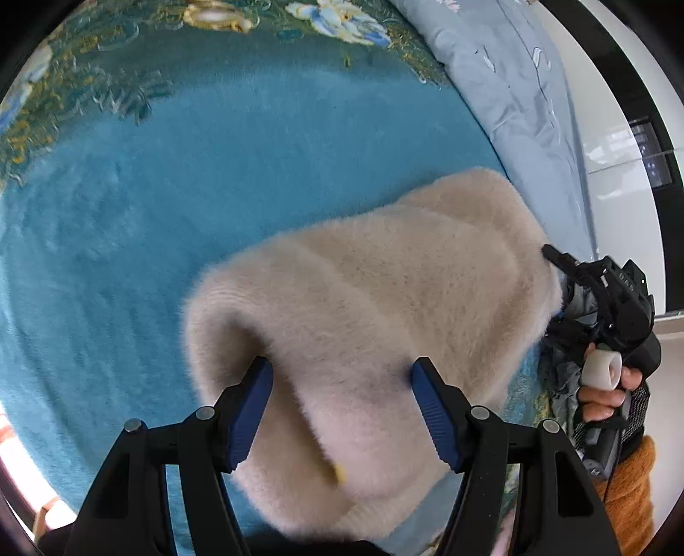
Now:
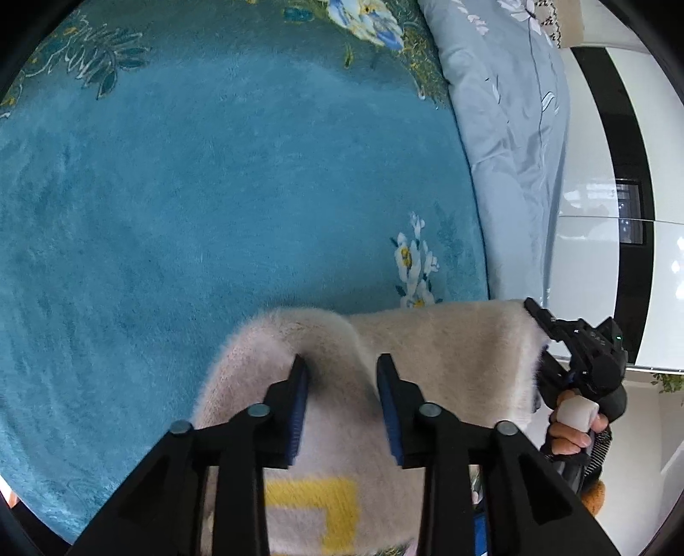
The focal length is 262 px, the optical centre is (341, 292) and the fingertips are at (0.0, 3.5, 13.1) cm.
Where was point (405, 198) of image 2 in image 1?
[437, 172]
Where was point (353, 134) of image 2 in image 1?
[373, 123]
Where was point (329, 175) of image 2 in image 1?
[361, 159]
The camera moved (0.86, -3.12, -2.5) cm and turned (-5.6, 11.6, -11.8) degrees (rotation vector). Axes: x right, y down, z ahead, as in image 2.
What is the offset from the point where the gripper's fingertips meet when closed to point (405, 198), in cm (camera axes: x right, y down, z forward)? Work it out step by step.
Same point in image 1: (437, 172)
Lens distortion: too large to triangulate
Depth by eye: about 31.8 cm
Right of the camera: about 8.3 cm
Down from the camera: about -12.2 cm
Offset = (right, down, depth) - fingertips = (8.3, -12.2, 31.8) - (0.0, 3.5, 13.1) = (8.3, -15.7, 18.7) cm
Is that point where the fingertips would close? no
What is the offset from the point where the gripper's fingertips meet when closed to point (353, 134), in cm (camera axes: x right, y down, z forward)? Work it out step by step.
Same point in image 1: (373, 123)
Lens distortion: too large to triangulate
Depth by eye: about 25.4 cm
Right of the camera: about 1.3 cm
Down from the camera: about -17.6 cm
Offset = (right, down, depth) - fingertips = (1.3, -17.6, 25.4) - (0.0, 3.5, 13.1) = (1.3, -21.1, 12.3) cm
Is that point where the fingertips would close? no
